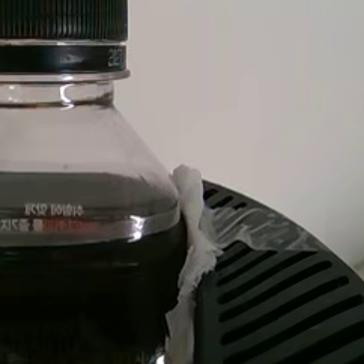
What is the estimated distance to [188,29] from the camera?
76.3 cm

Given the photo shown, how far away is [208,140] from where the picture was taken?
1078mm

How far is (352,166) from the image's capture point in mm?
1331

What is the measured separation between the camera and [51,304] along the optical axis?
0.295 ft

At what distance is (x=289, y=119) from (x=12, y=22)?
1016 millimetres

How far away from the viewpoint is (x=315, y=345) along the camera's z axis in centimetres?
8.5

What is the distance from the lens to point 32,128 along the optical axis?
10.1cm

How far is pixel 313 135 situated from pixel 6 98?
111.0cm

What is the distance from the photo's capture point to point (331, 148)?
124.3 centimetres

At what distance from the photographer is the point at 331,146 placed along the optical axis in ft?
4.055

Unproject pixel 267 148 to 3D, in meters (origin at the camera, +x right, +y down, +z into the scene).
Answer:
(0.158, -0.065, 1.168)

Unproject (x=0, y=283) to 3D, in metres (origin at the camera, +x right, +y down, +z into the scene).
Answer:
(-0.028, 0.016, 0.088)

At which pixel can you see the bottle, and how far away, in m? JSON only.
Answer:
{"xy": [33, 349], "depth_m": 0.091}
